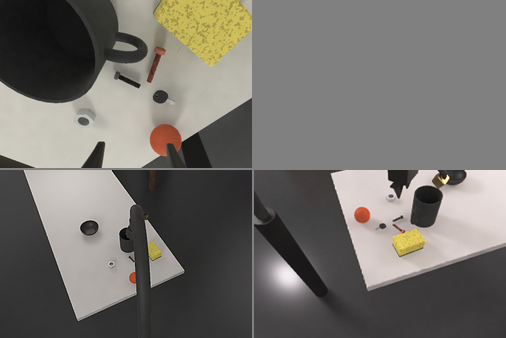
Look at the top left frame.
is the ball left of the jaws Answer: no
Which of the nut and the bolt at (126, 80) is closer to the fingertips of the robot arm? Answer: the bolt
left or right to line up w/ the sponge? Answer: right
